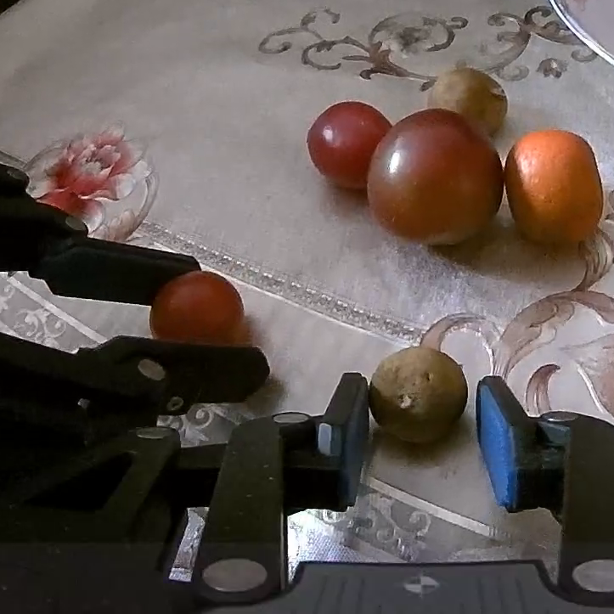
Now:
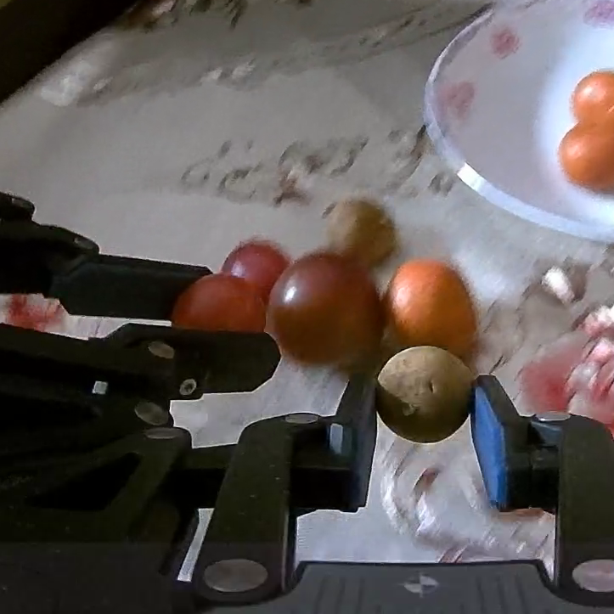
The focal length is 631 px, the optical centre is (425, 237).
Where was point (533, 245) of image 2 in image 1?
out of view
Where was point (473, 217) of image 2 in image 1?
[589, 101]
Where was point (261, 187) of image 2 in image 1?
[350, 59]
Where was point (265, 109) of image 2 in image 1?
out of view
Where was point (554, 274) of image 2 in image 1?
out of view
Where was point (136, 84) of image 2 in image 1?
out of view
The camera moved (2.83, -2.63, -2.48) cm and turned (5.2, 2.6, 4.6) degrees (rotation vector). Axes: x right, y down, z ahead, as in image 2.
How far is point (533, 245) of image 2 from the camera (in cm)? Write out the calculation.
In image 1: out of view, so can't triangulate
Depth by eye ≈ 25.5 cm
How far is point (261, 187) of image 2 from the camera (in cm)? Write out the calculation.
In image 1: (350, 59)
Lens distortion: too large to triangulate
Depth by eye ≈ 29.8 cm
